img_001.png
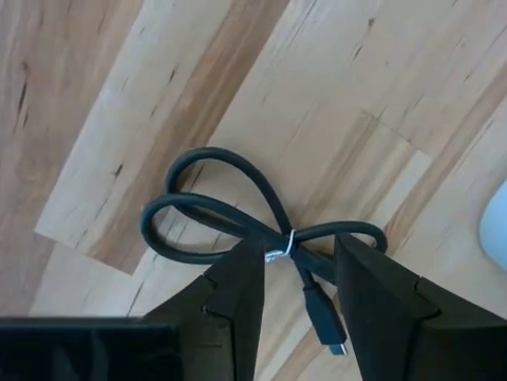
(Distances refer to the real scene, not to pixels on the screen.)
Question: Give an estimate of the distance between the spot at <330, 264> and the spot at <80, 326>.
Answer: Close to 12.4 centimetres.

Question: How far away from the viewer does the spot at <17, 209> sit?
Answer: Approximately 14.4 centimetres.

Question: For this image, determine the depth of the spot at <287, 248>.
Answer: Depth: 14.3 centimetres.

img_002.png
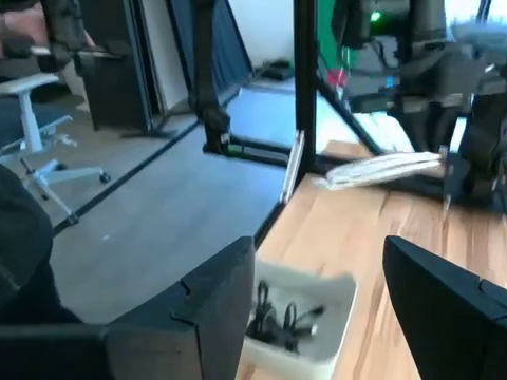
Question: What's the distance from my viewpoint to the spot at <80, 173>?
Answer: The camera is 235.6 centimetres from the spot at <80, 173>.

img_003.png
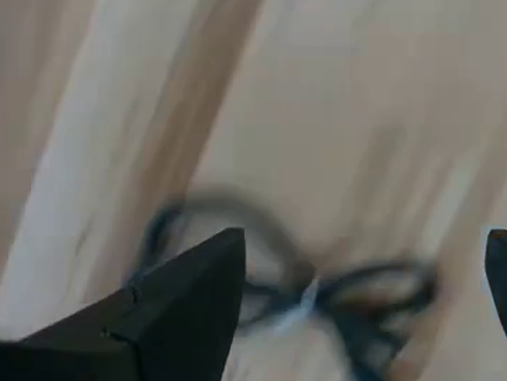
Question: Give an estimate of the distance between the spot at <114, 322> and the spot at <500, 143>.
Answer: Roughly 13.8 centimetres in a straight line.

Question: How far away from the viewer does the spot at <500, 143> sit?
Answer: I'd estimate 14.9 centimetres.

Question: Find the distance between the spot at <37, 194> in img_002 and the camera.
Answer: It's about 230.3 centimetres away.

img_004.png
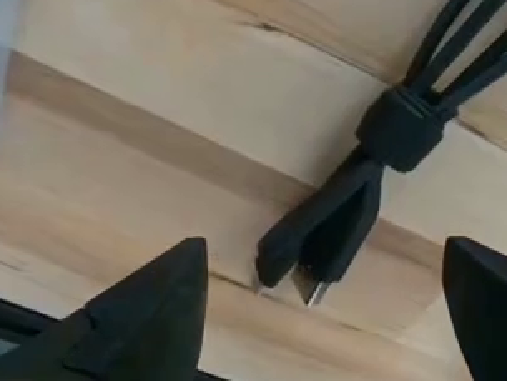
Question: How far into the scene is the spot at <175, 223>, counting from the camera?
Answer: Around 17.1 centimetres.

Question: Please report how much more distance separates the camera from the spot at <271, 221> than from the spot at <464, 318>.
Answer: Roughly 7.1 centimetres.

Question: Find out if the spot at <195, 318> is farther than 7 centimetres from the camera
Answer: Yes

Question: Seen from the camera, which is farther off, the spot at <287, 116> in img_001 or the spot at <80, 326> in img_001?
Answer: The spot at <287, 116> in img_001 is the farther one.

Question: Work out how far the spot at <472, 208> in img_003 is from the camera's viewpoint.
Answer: 15.4 centimetres.

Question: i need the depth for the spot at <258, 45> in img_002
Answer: Estimated at 358.6 centimetres.

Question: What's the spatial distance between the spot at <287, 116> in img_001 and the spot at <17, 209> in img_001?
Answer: Somewhere around 11.7 centimetres.

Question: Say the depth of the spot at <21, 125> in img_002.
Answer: Around 187.1 centimetres.

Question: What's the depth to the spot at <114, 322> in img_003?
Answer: Its depth is about 6.8 centimetres.

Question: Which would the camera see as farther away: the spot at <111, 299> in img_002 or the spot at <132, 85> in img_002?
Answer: I'd go with the spot at <132, 85> in img_002.

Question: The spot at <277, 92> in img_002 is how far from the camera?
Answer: Close to 337.1 centimetres.

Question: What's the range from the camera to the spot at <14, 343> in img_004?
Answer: It's roughly 19.2 centimetres from the lens.

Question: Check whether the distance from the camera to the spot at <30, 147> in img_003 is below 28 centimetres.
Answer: Yes

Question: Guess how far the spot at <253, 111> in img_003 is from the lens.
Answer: The camera is 14.7 centimetres from the spot at <253, 111> in img_003.

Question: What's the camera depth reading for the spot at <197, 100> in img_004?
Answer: About 14.5 centimetres.

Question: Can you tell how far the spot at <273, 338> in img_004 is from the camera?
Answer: 19.7 centimetres, roughly.

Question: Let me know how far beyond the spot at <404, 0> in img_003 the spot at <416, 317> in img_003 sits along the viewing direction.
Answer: By about 2.5 centimetres.

